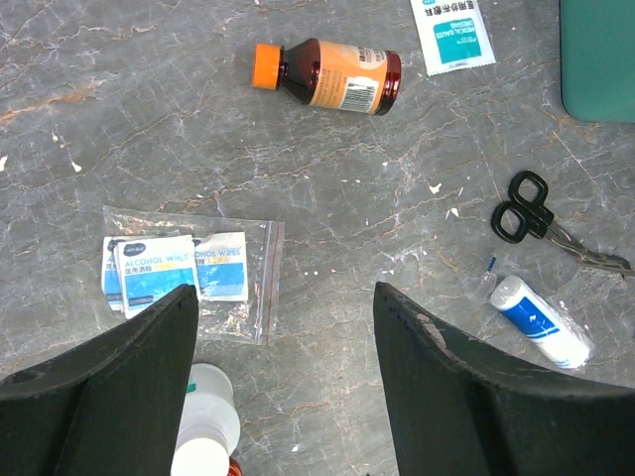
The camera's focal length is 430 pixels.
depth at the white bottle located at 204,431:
8.4 in
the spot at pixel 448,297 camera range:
13.8 in
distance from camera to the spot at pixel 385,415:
13.2 in
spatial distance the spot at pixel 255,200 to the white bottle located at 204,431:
6.4 in
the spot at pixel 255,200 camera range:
12.4 in
